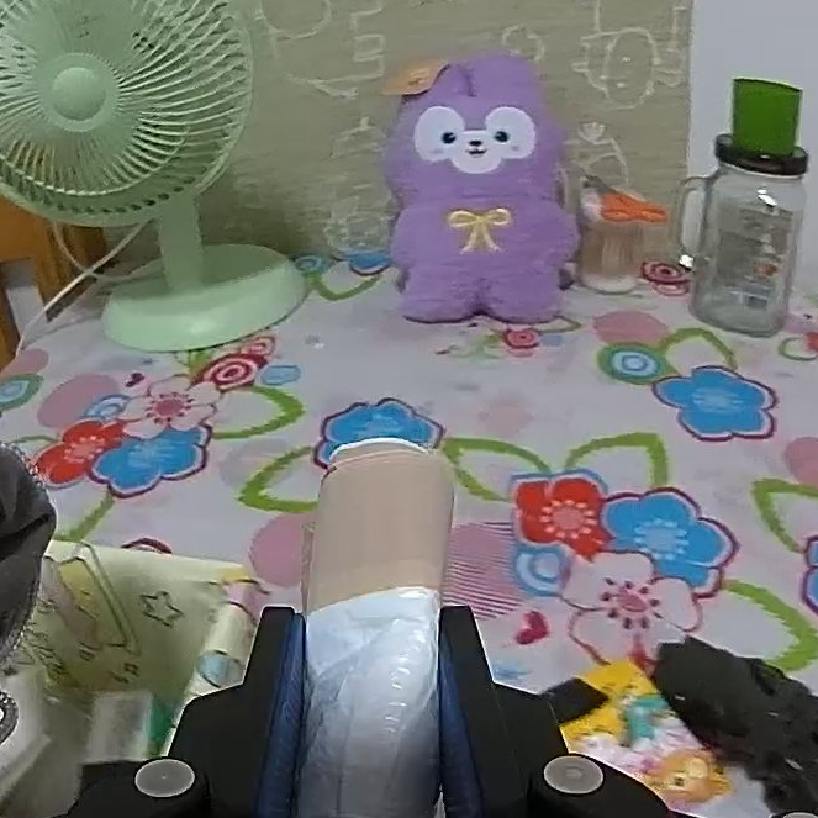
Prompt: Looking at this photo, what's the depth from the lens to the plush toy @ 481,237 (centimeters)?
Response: Somewhere near 52.8 cm.

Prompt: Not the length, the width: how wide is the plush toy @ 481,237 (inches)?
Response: It measures about 4.9 in.

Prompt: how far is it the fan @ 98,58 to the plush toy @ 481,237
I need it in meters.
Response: approx 0.290 m

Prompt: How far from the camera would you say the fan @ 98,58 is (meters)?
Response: 0.399 m from the camera.

